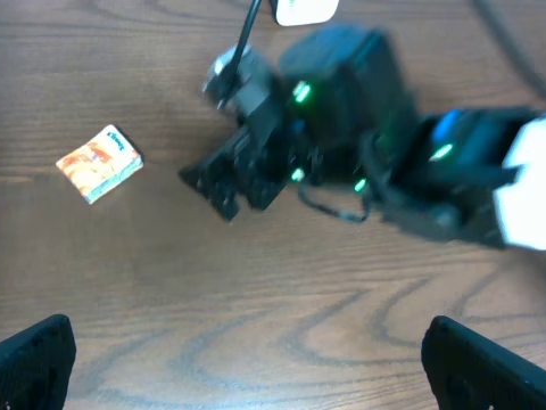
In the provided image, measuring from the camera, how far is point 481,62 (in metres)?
0.568

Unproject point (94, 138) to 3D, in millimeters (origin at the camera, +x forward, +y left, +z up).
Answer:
(382, 191, 71)

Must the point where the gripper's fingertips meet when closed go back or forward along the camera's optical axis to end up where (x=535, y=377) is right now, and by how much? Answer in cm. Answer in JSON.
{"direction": "back", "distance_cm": 2.7}

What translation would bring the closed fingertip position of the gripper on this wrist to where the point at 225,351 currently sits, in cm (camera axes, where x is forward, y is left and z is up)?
(27.6, 4.0, -11.4)

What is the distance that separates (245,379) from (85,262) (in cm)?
20.2

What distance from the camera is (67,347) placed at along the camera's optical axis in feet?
0.316

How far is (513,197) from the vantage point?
221mm

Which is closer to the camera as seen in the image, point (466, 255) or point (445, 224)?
point (445, 224)

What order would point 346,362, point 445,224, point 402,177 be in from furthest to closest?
point 346,362
point 402,177
point 445,224

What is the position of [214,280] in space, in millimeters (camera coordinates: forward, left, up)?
(391, 63, -81)

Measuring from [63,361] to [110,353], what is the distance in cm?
29.6

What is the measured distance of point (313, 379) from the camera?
379 millimetres

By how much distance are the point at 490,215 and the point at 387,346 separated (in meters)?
0.232

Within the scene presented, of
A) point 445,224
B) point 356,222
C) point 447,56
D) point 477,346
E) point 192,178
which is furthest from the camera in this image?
point 447,56

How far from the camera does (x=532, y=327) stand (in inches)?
17.50

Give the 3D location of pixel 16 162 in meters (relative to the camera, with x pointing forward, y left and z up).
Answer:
(0.389, 0.286, 0.048)

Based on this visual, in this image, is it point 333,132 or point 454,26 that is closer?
point 333,132

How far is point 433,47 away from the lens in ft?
1.838

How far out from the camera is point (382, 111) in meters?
0.230

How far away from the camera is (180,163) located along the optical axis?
426 millimetres

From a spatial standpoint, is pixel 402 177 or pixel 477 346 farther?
pixel 402 177

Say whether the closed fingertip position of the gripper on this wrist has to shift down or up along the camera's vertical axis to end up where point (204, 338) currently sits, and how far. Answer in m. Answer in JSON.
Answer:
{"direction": "down", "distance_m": 0.102}

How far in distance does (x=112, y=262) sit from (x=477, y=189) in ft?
1.092

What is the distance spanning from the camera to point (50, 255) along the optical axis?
0.365 metres

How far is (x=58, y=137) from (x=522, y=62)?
66.3cm

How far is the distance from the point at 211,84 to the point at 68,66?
0.826ft

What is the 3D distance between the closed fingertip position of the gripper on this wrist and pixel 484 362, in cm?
5.3
